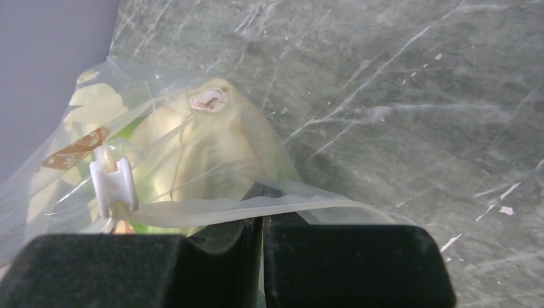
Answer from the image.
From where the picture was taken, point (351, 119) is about 25.8 cm away.
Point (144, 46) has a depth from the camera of 38.7 cm.
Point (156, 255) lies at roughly 3.2 cm from the camera.
